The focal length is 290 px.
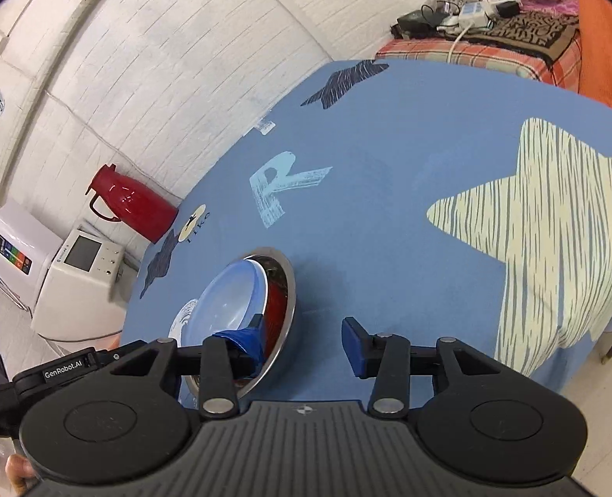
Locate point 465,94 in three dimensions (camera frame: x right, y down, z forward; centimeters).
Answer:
(18.3, -17.8, 26.3)

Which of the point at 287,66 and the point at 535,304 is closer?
the point at 535,304

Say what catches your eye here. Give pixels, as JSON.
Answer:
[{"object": "blue bowl", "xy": [228, 304]}]

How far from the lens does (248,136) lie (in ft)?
2.58

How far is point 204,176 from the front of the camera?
876 mm

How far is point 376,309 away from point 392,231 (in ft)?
0.23

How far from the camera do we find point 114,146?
737 millimetres

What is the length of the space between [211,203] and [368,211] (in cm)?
45.8

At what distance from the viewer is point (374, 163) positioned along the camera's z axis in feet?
0.99

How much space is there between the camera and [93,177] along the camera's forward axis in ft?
2.49

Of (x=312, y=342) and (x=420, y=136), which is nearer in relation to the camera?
(x=312, y=342)

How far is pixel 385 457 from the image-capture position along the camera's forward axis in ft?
0.13

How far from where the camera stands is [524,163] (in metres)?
0.17

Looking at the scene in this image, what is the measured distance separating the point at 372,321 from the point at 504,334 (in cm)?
9.5

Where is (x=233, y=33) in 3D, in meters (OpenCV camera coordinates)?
(-0.210, -0.628, 0.658)

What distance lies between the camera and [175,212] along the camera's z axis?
0.84 m

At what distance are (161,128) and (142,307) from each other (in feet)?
1.77

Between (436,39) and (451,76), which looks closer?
(451,76)
